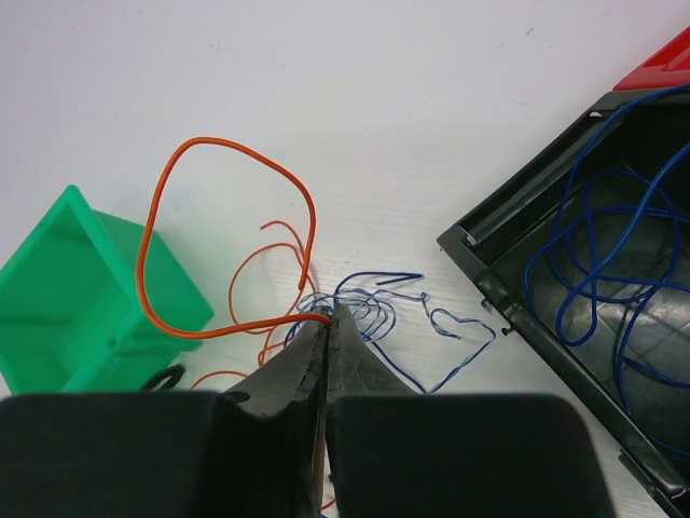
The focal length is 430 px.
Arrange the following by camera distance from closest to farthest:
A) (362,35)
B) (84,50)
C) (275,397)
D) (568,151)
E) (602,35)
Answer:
(275,397)
(568,151)
(602,35)
(362,35)
(84,50)

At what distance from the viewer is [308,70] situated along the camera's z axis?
1.090 ft

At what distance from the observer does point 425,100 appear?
293 millimetres

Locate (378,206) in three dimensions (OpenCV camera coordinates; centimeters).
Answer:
(2.2, -3.8, 29.1)

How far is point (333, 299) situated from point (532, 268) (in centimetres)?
12.6

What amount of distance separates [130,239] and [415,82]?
23.4cm

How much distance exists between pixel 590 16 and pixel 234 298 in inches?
11.92

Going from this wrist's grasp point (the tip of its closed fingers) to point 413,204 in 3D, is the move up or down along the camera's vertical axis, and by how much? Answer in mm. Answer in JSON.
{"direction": "up", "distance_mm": 57}

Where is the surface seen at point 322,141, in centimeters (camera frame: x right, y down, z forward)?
(-1.8, -8.9, 31.6)

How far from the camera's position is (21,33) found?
0.48 metres

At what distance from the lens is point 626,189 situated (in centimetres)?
23.6

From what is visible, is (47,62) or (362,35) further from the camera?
(47,62)

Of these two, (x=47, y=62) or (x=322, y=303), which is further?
(x=47, y=62)

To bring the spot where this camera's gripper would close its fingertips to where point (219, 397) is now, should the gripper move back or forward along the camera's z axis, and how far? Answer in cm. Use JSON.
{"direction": "back", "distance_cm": 11.1}

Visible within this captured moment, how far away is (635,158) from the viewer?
0.741 feet

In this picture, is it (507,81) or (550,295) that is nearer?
(550,295)

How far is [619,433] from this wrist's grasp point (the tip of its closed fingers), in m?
0.12

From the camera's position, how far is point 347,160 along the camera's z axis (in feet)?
1.00

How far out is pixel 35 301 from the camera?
13.01 inches

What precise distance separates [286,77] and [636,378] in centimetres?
31.2

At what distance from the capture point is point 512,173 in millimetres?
264

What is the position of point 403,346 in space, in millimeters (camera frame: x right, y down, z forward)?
(36, 53, 268)

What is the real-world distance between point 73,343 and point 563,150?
15.90 inches

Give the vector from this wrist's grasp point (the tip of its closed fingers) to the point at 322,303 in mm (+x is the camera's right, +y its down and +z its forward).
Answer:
(-11, 9, 143)

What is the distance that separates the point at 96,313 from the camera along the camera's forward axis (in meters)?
0.37

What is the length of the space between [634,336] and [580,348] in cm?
2.7

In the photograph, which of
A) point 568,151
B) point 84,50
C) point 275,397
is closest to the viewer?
point 275,397
